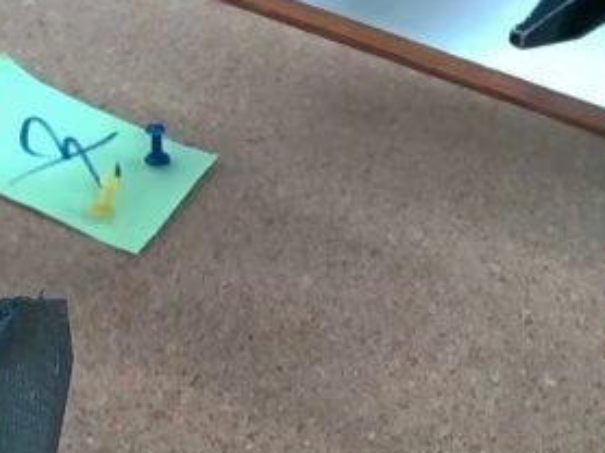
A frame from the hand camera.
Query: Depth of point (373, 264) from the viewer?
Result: The depth is 0.252 m.
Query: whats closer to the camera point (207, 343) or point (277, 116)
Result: Point (207, 343) is nearer.
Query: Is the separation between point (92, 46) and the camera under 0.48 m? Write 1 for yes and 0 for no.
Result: 1
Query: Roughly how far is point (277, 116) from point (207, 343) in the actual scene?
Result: Best guess: 0.108 m.
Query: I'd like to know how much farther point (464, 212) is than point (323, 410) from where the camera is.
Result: Close to 0.072 m.
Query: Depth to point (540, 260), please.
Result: Looks like 0.270 m.
